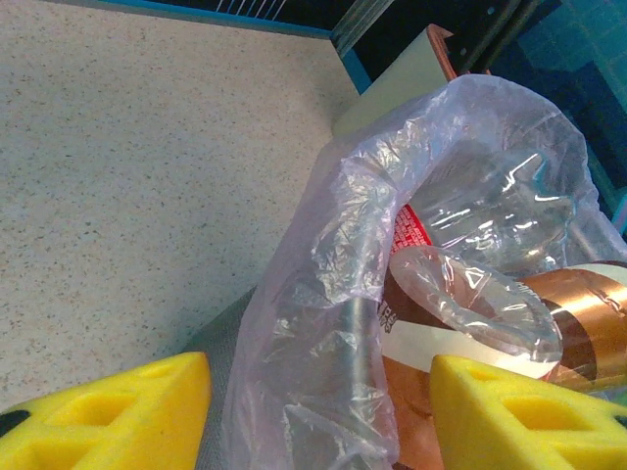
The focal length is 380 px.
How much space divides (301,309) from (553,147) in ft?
0.635

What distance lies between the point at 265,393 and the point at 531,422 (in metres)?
0.060

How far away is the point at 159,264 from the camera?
0.364 meters

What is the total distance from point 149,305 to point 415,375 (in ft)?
0.988

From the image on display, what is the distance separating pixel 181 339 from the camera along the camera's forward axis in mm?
349

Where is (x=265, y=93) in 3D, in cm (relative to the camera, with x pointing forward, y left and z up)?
(54.5, 6.9, 20.2)

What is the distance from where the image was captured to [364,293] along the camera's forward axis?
0.318 feet

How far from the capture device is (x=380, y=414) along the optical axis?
0.281ft

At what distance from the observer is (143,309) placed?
0.339 metres

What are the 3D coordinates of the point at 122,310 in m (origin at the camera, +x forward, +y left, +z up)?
(0.330, 0.166, -0.066)

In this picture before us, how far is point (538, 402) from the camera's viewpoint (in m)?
0.069

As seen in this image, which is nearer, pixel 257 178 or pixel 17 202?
pixel 17 202

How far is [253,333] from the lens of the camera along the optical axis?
0.110 metres

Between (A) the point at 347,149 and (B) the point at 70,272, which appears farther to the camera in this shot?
(B) the point at 70,272

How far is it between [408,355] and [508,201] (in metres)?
0.150

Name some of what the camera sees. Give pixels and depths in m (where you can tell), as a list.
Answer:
- brown bottle [578,305]
- beige-and-orange knife block [410,69]: 0.473 m

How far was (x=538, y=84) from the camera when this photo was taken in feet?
1.848

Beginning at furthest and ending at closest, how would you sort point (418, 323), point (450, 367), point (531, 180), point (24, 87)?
1. point (24, 87)
2. point (531, 180)
3. point (418, 323)
4. point (450, 367)
